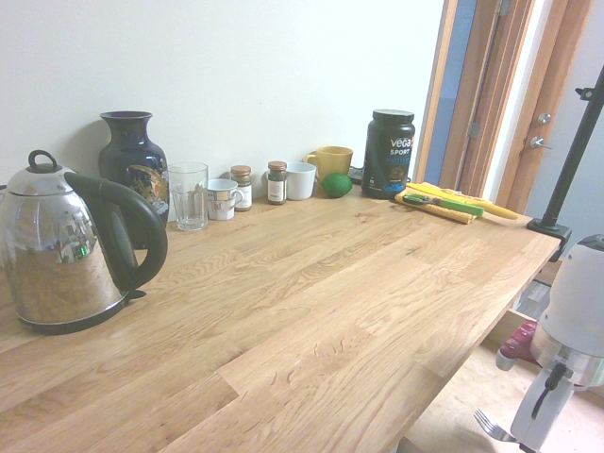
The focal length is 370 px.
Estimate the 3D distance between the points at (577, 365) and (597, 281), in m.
0.109
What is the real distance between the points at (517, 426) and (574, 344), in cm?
11.8
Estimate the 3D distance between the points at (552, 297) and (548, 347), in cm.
6.2
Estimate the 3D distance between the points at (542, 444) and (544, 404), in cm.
4.9
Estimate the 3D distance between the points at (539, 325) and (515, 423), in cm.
12.4
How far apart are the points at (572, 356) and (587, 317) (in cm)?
5.5
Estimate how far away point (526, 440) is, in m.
0.437
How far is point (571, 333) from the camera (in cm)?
42.8
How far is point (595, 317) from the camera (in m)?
0.403
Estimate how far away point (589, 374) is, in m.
0.428
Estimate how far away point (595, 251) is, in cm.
39.8
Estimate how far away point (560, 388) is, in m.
0.438
